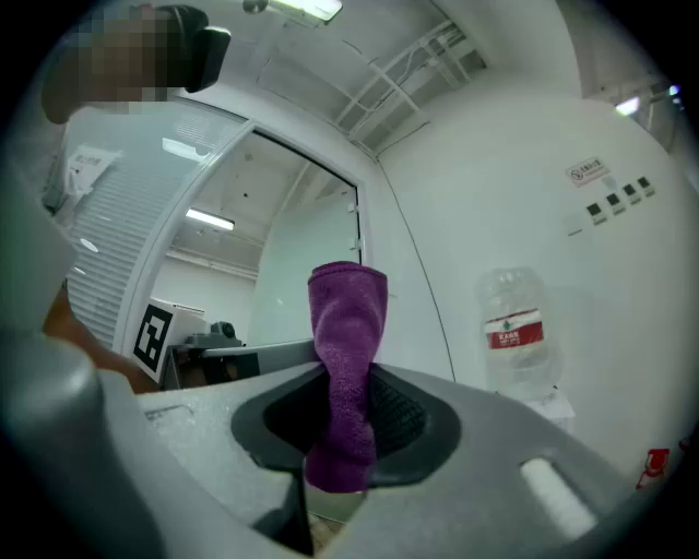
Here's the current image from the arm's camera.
Which is farther from the spot the photo was taken from, pixel (494, 288) or pixel (235, 193)? Format: JSON
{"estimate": "pixel (235, 193)"}
Which is farther from the spot the photo was taken from, pixel (246, 199) or pixel (461, 371)? Format: JSON
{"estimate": "pixel (246, 199)"}
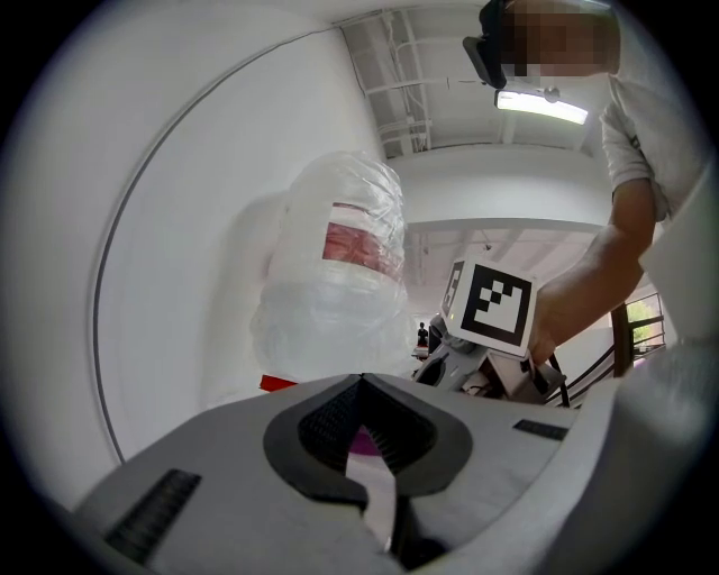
Which is farther from the spot the photo was taken from, pixel (285, 284) or pixel (381, 390)? Format: JSON
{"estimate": "pixel (285, 284)"}
Which is farther from the spot the photo was taken from, pixel (421, 256) or pixel (226, 393)? Format: JSON
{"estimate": "pixel (421, 256)"}
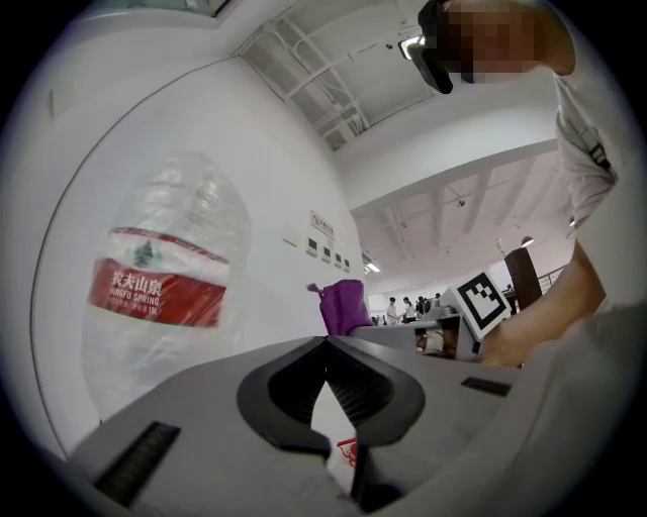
Which is farther from the spot the photo was taken from, pixel (398, 282) or pixel (383, 237)? Format: JSON
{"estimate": "pixel (398, 282)"}
Which is farther from the spot the photo was taken from, pixel (365, 347) or pixel (310, 265)? Format: JSON
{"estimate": "pixel (310, 265)"}
